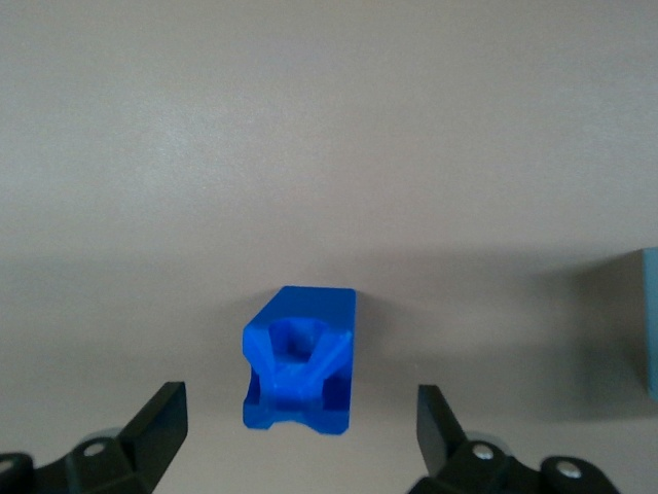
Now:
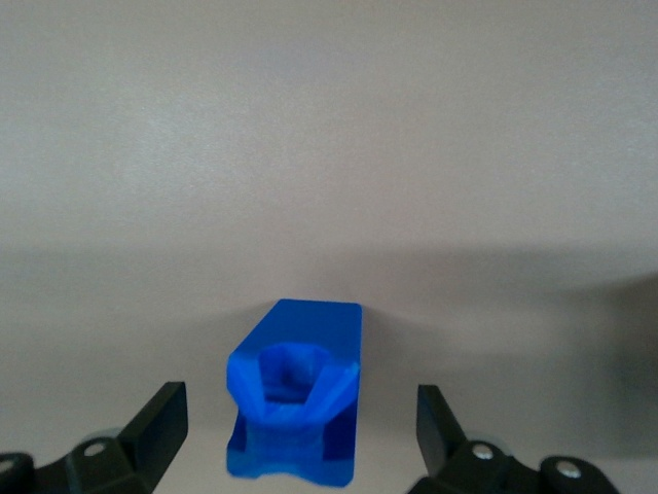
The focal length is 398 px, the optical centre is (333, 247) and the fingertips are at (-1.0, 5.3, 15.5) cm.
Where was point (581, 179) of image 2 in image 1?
[545, 177]
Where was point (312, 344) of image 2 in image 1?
[312, 318]
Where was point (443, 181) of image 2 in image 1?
[425, 180]
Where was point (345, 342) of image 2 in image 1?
[341, 317]
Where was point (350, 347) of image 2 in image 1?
[345, 320]
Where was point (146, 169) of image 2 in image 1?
[164, 173]
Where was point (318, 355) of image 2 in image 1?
[318, 326]
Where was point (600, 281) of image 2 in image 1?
[563, 269]
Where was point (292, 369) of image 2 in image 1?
[296, 340]
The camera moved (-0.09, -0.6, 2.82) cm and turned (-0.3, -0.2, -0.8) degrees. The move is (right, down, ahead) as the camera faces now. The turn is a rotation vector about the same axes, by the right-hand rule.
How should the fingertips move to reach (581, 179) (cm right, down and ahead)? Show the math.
Same point in image 1: (545, 177)
Lens distortion: small
Without the rotation = (545, 177) rotated by (0.3, 0.2, 0.8) degrees = (548, 178)
Shift in x = 548 - 581 = -33 px
Pixels from centre = 548 - 333 = 215 px
Depth = (focal length · move right - pixels from centre · move ahead) / shift = (398 · (-0.09) - 215 · 2.82) / (-33) = (-35.82 - 606.3) / (-33) = -642.12 / (-33) = 19.5 cm
Right of the camera ≈ 12.3 cm
Down from the camera ≈ -3.4 cm
Offset = (right, down, depth) - fingertips = (12.3, -3.4, 19.5) - (-1.0, 5.3, 15.5) = (13.3, -8.7, 4.0) cm
Between the fingers? no
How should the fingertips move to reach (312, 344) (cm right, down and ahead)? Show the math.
Same point in image 1: (312, 318)
Lens distortion: small
Without the rotation = (312, 318) rotated by (0.3, 0.2, 0.8) degrees = (312, 316)
Shift in y = 316 - 344 = -28 px
Pixels from centre = 316 - 247 = 69 px
Depth = (focal length · move down - pixels from centre · move ahead) / shift = (398 · (-0.6) - 69 · 2.82) / (-28) = (-238.8 - 194.58) / (-28) = -433.38 / (-28) = 15.5 cm
Right of the camera = (x - centre x) · depth / focal length = (312 - 333) · 15.5 / 398 = -0.8 cm
Down from the camera = (y - centre y) · depth / focal length = (344 - 247) · 15.5 / 398 = 3.8 cm
Offset = (right, down, depth) - fingertips = (-0.8, 3.8, 15.5) - (-1.0, 5.3, 15.5) = (0.2, -1.5, 0.0) cm
Between the fingers? maybe
